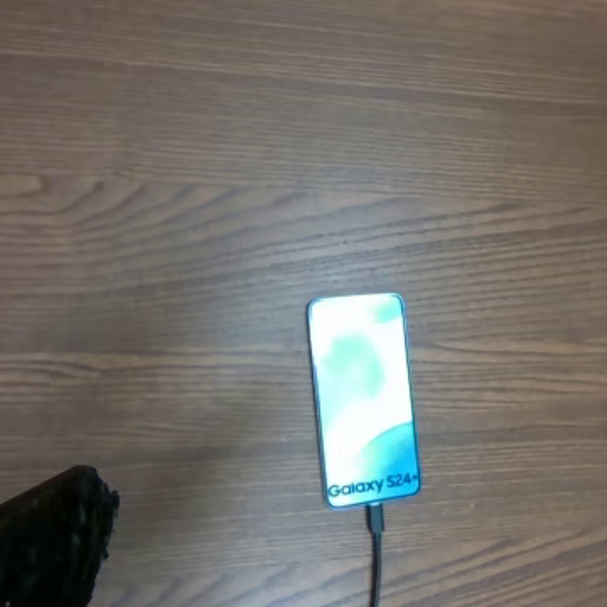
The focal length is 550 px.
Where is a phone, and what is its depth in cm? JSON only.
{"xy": [358, 326], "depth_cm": 42.4}
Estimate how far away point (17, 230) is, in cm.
37.5
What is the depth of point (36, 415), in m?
0.37
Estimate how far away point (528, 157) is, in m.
0.49
